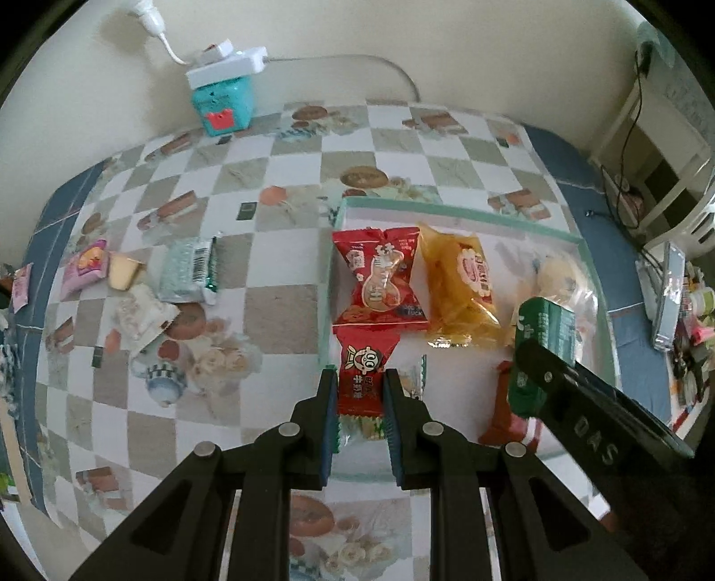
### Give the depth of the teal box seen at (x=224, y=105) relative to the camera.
about 26.8 cm

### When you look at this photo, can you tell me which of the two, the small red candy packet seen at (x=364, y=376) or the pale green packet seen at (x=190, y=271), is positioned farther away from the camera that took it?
the pale green packet

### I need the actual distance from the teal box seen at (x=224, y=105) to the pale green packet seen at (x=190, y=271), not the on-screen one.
about 25.4 cm

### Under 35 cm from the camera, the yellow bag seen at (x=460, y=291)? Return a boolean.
true

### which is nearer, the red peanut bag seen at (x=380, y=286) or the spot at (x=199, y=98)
the red peanut bag seen at (x=380, y=286)

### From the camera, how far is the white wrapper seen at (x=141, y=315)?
about 19.8 cm

